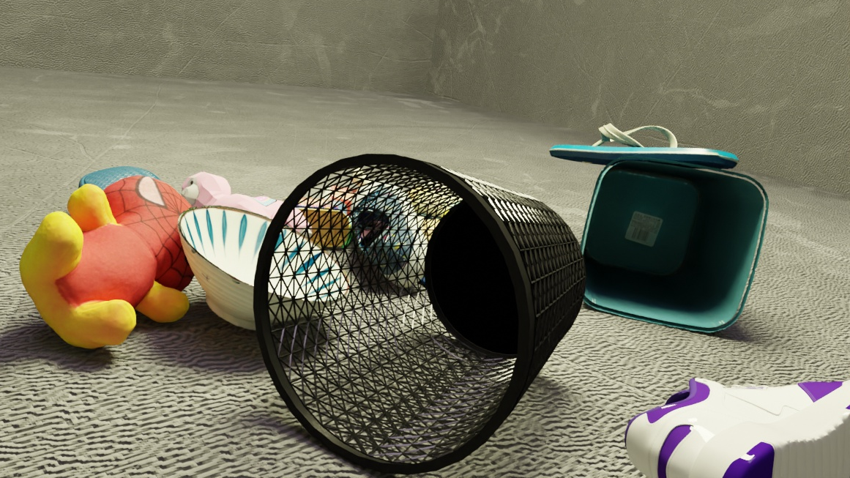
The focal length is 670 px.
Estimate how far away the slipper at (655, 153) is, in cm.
94.0
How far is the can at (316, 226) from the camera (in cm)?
92.3
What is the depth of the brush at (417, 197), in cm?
100.0
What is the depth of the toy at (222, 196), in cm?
83.3
